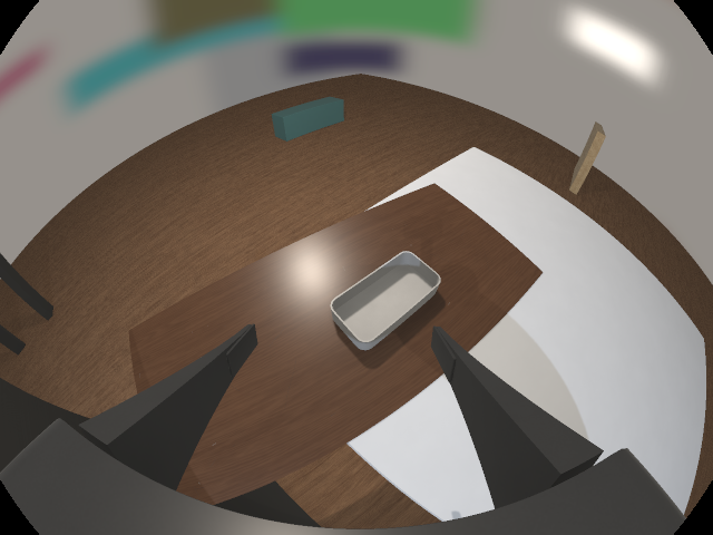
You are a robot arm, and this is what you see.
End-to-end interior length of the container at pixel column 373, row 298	136 mm
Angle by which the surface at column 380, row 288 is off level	1 deg
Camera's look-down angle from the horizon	52 deg
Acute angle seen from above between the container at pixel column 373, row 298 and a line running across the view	40 deg
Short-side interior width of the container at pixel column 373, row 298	66 mm
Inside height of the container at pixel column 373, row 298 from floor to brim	25 mm
